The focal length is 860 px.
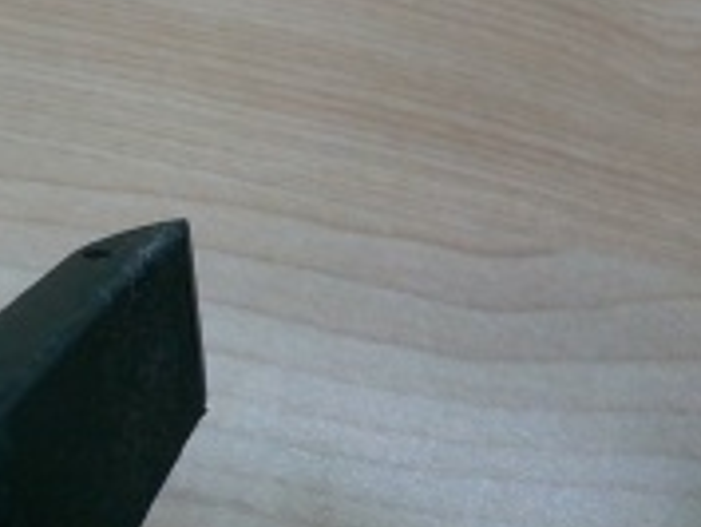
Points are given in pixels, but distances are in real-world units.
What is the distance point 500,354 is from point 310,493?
36 mm

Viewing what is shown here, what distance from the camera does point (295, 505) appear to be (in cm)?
13.3

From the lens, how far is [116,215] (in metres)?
0.159

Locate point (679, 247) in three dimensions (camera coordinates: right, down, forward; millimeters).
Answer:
(57, -3, 142)

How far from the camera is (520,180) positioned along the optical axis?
0.152 meters

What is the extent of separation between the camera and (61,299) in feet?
0.263

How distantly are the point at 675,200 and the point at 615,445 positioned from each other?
0.149 ft

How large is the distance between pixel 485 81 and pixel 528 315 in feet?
0.159

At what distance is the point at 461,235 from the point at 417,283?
0.45 inches

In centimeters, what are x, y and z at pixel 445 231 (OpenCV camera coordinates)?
(1.7, -0.6, 14.9)

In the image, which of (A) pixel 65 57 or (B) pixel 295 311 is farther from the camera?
(A) pixel 65 57

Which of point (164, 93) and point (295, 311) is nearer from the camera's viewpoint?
point (295, 311)

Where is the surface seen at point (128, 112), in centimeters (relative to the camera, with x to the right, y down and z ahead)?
(-4.1, -2.8, 16.8)

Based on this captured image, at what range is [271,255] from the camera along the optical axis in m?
0.152

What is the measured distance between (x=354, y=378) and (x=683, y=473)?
0.174ft

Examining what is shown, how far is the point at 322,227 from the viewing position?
6.00 inches

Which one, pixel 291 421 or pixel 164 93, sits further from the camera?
pixel 164 93

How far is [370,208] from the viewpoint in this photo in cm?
15.3

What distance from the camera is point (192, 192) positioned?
15.9 centimetres

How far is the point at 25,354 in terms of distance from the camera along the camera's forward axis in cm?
7.2
